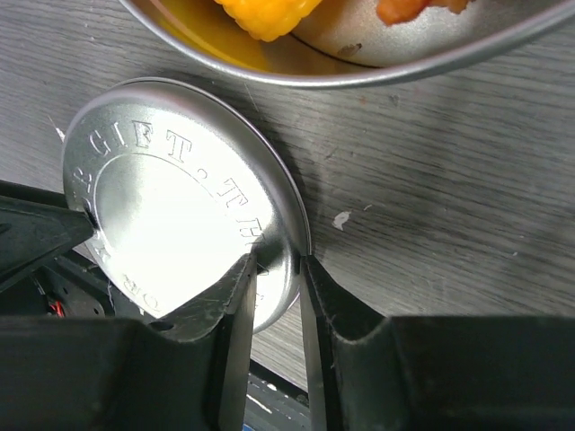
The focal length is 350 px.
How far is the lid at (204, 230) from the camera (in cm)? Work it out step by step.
Physical size ≈ 12.4 cm
Edge pixels: (101, 96), (273, 321)
Size in the image = √((273 − 101)² + (321 − 96)²) = 283 px
Distance from the camera = focal length × physical size ÷ size in the image = 350 × 12.4 ÷ 283 = 15.3 cm
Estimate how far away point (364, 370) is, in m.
0.05
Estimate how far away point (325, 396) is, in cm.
6.9
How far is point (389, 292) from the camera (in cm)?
14.5
